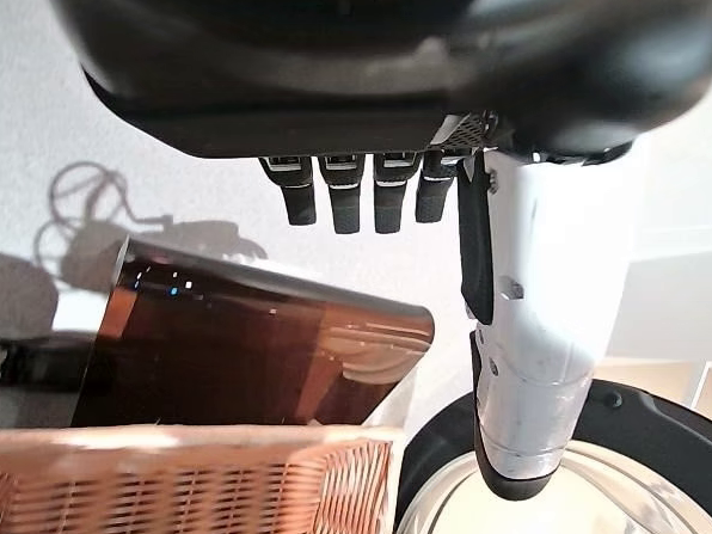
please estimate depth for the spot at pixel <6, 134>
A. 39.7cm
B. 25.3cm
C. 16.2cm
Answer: A
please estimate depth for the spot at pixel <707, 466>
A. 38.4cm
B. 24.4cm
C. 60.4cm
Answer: B
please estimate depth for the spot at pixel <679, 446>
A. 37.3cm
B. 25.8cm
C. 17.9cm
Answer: B
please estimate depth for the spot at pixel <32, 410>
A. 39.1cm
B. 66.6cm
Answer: A
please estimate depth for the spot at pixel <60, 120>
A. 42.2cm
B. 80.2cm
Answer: A
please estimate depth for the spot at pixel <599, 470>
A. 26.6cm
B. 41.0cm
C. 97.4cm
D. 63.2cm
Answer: A
